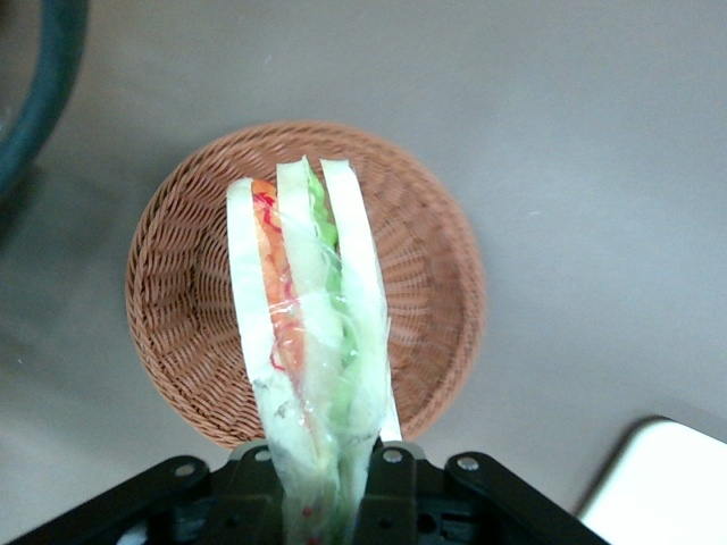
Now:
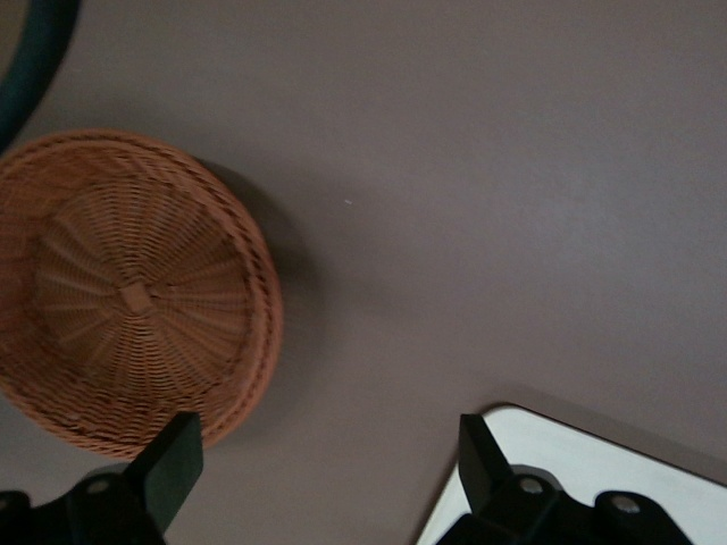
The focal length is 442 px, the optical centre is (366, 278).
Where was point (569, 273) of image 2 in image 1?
out of view
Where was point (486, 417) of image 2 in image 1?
[643, 429]
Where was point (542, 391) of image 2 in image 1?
[697, 406]
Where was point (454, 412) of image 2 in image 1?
[609, 424]
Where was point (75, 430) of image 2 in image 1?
[234, 434]
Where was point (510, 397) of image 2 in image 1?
[665, 411]
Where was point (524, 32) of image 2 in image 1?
out of view
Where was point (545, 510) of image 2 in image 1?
on the gripper
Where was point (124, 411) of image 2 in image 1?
hidden
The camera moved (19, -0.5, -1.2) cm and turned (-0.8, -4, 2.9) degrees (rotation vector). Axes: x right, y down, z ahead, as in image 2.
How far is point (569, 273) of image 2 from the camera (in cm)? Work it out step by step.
Same point in image 1: out of view, so can't triangulate
Depth ~ 38.7 cm
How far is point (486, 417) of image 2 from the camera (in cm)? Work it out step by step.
Same point in image 1: (643, 429)
Lens distortion: small
Without the rotation = (643, 429) rotated by (0.8, 4, -2.9) degrees = (694, 414)
Parallax in x = 694 - 486 = 208 px
Pixels from centre = 694 - 366 = 328 px
Depth = (focal length * move right - pixels from centre * move ahead) / parallax = (442 * 19 - 328 * (-1.2)) / 208 = (8398 - (-393.6)) / 208 = 8791.6 / 208 = 42.3 cm
